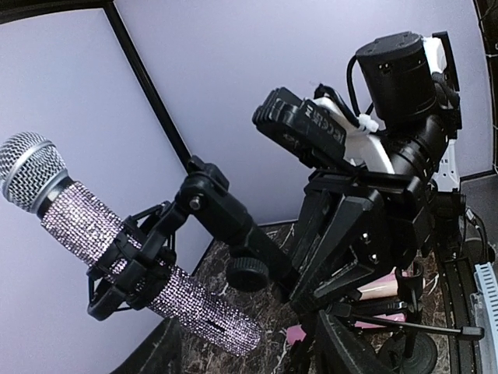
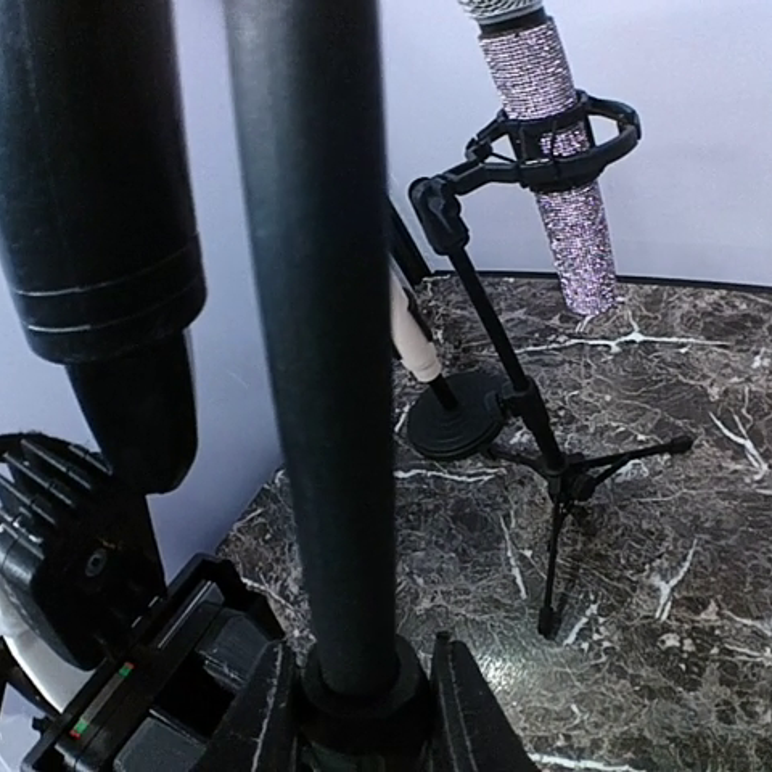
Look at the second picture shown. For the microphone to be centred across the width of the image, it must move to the left.
